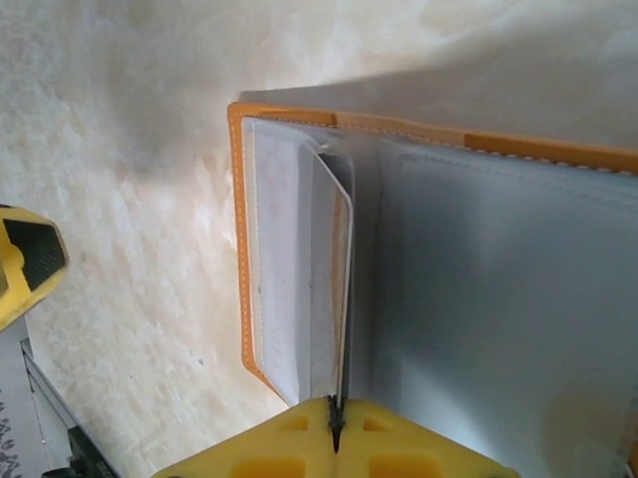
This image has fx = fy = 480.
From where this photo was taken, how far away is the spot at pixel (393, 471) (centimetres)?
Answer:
Around 7.0 centimetres.
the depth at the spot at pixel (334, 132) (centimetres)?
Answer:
The camera is 12.8 centimetres from the spot at pixel (334, 132).
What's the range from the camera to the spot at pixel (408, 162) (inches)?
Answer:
It's 4.4 inches away.
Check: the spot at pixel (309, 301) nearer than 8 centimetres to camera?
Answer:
nope
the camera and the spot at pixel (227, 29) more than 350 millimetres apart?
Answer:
nope
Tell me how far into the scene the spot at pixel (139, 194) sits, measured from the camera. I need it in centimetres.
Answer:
The camera is 24.6 centimetres from the spot at pixel (139, 194).
